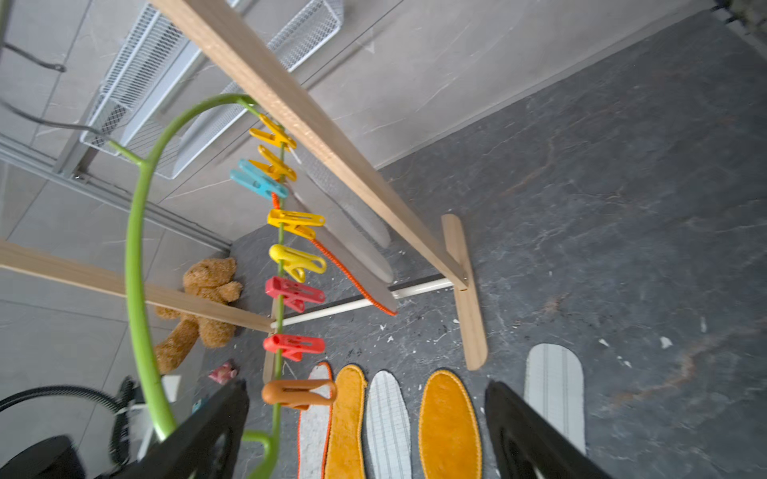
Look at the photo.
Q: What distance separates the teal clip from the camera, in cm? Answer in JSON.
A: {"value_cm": 26.5}
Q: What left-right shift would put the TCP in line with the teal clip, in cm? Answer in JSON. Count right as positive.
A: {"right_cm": -11.6}
